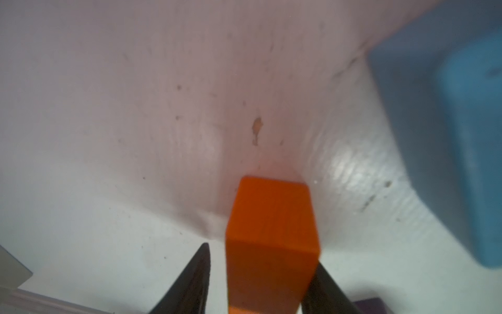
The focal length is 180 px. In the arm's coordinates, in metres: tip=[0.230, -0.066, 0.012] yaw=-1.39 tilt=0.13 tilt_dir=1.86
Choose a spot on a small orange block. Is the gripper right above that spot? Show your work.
Small orange block: at (272, 247)
Spot straight below the gripper: (252, 253)
Offset right in the image ≈ 0.009 m
Offset up in the image ≈ 0.040 m
Image right, in the arm's axes = (cos(yaw), sin(yaw)) = (cos(-1.39), sin(-1.39)) = (0.180, -0.984)
Image up, in the arm's axes = (-sin(yaw), cos(yaw)) = (0.984, 0.180)
Move = offset right × image right + offset up × image up = 0.009 × (0.180, -0.984) + 0.040 × (0.984, 0.180) = (0.041, -0.002) m
New position = tip + move = (0.230, -0.066) + (0.041, -0.002) = (0.271, -0.068) m
Length of the move = √(0.041² + (-0.002)²) = 0.041 m
Lined up (within 0.02 m)? 0.041 ≥ 0.02, so no
